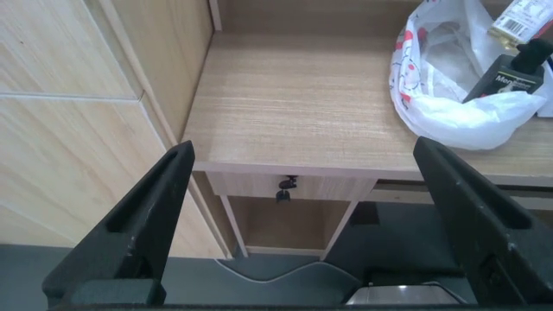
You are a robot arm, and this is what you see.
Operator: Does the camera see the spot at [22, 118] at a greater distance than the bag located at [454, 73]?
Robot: no
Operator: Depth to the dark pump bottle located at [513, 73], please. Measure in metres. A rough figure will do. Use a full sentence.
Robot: The camera is separated from the dark pump bottle located at [513, 73] by 0.41 metres.
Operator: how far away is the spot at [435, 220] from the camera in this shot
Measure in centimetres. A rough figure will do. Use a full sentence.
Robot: The distance from the camera to the spot at [435, 220] is 116 centimetres.
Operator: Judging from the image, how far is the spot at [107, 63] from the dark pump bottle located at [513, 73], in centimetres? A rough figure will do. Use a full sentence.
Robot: The spot at [107, 63] and the dark pump bottle located at [513, 73] are 52 centimetres apart.
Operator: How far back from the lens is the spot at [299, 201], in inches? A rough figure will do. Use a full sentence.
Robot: The distance from the camera to the spot at [299, 201] is 41 inches.
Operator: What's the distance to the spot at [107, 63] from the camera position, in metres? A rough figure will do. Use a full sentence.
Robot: The distance from the camera to the spot at [107, 63] is 0.30 metres.
